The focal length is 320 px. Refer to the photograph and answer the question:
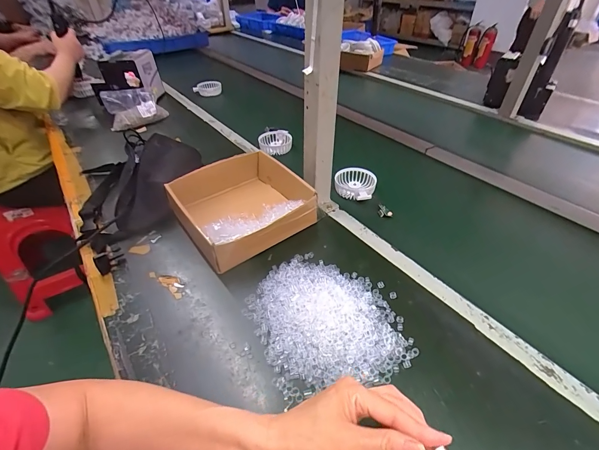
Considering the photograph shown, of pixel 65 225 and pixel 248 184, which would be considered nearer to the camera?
pixel 248 184

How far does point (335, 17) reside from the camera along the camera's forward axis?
1.445ft

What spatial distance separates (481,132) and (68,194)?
1.33 metres

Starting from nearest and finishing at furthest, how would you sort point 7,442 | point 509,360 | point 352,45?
point 7,442 → point 509,360 → point 352,45

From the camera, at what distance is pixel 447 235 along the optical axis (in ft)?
2.52

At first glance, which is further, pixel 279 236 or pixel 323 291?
pixel 279 236

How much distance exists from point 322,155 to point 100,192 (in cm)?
47.0

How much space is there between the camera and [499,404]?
348mm

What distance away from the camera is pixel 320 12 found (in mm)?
425

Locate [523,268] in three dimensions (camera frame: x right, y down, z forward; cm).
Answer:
(52.5, 10.1, 74.2)

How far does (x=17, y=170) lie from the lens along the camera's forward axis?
3.150 feet

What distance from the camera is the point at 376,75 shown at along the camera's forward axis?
1.31 metres

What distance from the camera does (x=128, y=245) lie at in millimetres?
556

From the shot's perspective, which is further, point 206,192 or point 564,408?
point 206,192

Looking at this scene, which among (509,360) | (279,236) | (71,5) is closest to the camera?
(509,360)

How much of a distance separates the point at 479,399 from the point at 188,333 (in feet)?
1.19

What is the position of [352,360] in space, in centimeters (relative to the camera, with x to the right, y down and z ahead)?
(6.3, 16.0, 37.4)

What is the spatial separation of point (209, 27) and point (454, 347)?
7.340ft

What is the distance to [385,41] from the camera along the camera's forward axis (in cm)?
155.4

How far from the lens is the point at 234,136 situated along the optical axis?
868 mm

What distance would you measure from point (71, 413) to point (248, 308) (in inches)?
8.57

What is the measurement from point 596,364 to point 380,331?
0.61 m

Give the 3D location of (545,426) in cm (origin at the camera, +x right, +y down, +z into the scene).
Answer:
(25.6, 20.8, 32.8)
